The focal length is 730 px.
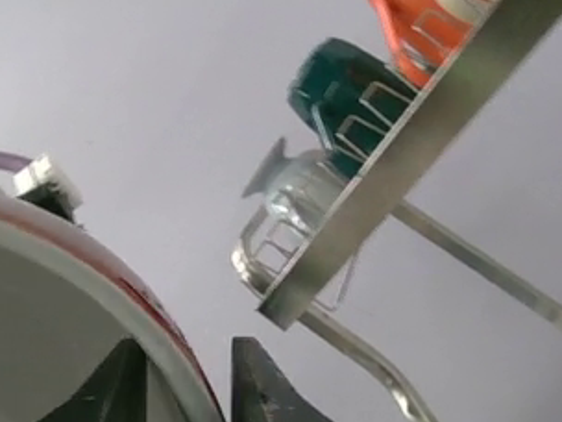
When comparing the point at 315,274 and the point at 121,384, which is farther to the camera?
the point at 315,274

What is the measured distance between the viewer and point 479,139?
86.6 centimetres

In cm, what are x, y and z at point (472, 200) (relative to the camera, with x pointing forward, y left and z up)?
(86.5, -21.9, 1.1)

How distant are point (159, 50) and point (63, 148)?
16.3 cm

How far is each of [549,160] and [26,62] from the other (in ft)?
2.04

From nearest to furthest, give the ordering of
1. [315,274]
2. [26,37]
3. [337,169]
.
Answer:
[315,274]
[337,169]
[26,37]

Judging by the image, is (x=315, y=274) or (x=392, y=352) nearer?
(x=315, y=274)

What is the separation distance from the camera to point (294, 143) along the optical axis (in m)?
0.86

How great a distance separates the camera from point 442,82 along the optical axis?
1.302 ft

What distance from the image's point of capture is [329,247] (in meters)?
0.49

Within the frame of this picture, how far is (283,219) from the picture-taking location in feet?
1.95

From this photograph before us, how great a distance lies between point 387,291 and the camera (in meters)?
0.86

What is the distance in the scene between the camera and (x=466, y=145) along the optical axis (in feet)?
2.84

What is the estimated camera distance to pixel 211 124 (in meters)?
0.86

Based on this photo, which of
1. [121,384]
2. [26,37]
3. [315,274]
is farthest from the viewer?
[26,37]

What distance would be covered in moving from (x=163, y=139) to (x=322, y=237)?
1.360 feet

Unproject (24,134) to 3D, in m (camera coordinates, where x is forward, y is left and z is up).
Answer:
(0.852, 0.309, 0.093)

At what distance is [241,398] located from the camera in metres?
0.12

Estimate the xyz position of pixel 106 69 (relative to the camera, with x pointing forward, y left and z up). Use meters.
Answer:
(0.853, 0.208, 0.168)

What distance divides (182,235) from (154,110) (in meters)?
0.15

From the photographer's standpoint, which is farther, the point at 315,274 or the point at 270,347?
the point at 270,347

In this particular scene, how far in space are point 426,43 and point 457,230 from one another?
39.3cm

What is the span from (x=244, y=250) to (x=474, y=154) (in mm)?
363
